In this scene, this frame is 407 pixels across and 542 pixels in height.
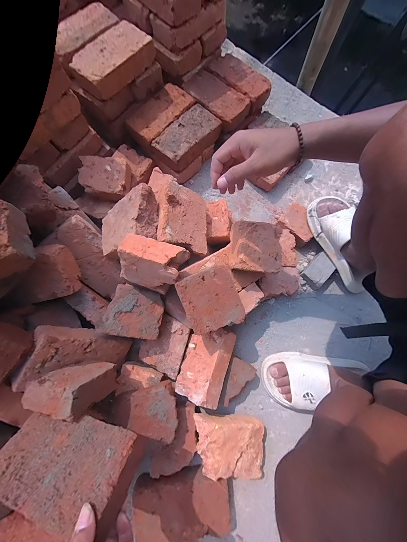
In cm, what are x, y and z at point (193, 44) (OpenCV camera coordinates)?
(-3.0, -64.4, 57.5)

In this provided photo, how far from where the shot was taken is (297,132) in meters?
0.267

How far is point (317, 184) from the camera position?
24.80 inches

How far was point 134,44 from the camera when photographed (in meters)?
0.501

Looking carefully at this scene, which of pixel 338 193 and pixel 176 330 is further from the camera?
pixel 338 193

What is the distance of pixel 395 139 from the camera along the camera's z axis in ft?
0.565

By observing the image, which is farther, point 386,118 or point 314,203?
point 314,203

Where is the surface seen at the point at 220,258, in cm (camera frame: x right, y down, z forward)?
(3.6, -2.7, 43.7)

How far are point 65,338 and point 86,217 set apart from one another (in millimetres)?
274

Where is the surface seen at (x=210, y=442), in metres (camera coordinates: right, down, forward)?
(0.014, 0.352, 0.414)

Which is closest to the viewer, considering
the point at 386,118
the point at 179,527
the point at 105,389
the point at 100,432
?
the point at 386,118

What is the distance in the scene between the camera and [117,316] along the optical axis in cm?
41.0

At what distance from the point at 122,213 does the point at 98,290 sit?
0.680ft

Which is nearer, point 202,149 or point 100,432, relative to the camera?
point 100,432

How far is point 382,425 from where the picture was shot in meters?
0.189

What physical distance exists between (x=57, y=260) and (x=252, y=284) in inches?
15.39

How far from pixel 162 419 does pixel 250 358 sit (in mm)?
242

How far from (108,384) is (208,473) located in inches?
10.82

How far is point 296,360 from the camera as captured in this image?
487mm

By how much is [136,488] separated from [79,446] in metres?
0.242

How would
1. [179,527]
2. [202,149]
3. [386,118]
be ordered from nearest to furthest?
[386,118] < [179,527] < [202,149]

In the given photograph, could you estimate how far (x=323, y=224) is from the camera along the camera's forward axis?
508mm

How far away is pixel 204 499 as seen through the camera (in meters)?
0.418
